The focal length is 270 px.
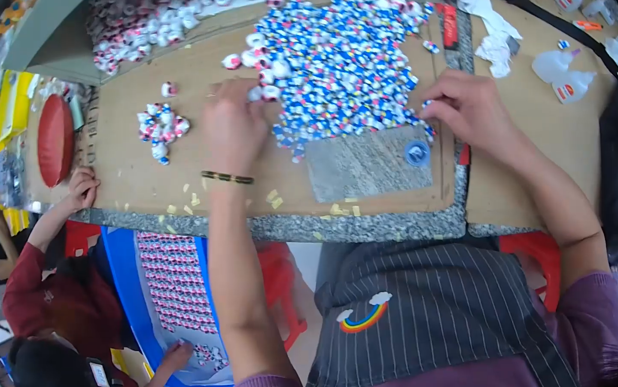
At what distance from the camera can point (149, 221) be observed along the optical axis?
0.425m

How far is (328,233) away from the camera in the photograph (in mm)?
357

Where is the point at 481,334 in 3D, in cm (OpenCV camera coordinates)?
(14.4, 12.3, 16.7)

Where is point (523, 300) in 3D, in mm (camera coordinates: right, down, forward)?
(200, 105, 174)

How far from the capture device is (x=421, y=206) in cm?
31.8

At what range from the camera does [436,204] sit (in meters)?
0.314

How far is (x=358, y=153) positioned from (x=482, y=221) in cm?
19.9

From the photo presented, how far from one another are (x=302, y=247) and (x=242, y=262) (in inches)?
9.73

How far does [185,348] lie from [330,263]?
0.722 metres

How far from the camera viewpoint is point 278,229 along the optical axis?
1.222 ft

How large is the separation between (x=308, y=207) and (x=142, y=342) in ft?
2.757

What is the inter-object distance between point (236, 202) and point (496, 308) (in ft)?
0.947

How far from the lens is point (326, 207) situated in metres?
0.342

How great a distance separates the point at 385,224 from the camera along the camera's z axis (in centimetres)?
34.0

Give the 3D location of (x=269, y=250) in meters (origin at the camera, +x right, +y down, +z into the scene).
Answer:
(-0.163, 0.234, 1.061)

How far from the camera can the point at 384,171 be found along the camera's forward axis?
0.303 meters

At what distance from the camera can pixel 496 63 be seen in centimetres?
26.4
